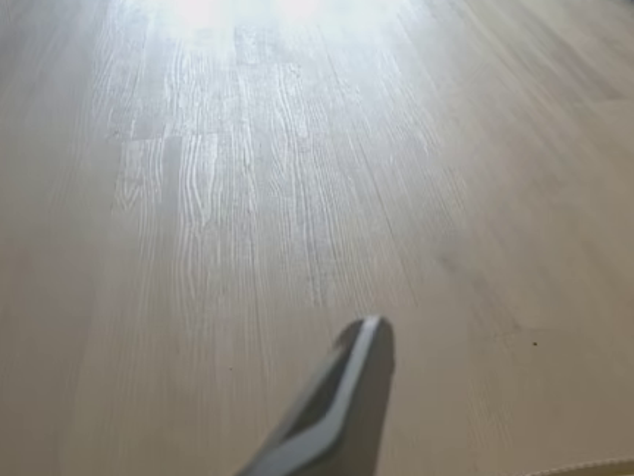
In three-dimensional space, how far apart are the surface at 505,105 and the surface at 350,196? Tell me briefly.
Roughly 41cm in a straight line.

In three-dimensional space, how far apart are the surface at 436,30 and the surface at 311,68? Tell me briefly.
Roughly 35cm in a straight line.

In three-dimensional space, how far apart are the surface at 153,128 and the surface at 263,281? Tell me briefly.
Roughly 50cm in a straight line.

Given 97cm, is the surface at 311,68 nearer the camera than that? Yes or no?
no

